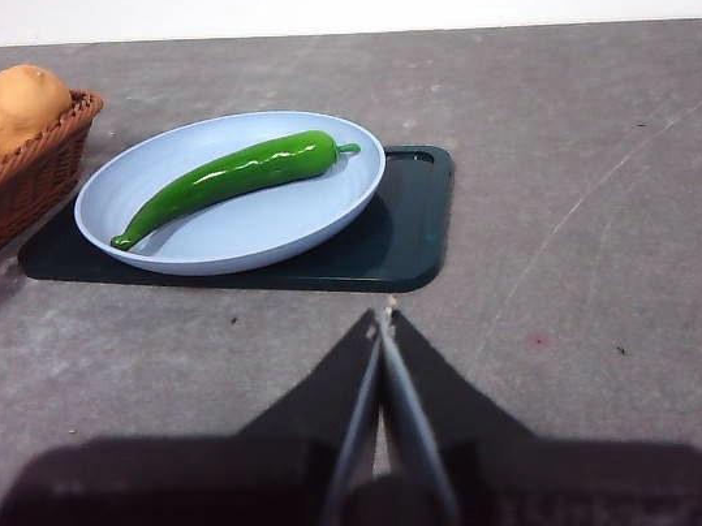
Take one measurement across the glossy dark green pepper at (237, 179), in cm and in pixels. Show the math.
Physical size ≈ 14.4 cm
Edge pixels: (129, 221), (335, 141)
Size in pixels = √((335 − 129)² + (221 − 141)²) = 221 px
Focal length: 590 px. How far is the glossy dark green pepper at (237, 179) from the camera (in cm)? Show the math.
Distance from the camera = focal length × physical size / size in pixels = 590 × 14.4 / 221 = 38.4 cm
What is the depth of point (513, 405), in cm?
25.4
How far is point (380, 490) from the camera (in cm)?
12.2
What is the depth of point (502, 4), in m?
0.690
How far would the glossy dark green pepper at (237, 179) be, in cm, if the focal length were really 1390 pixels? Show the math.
Distance from the camera = focal length × physical size / size in pixels = 1390 × 14.4 / 221 = 90.6 cm
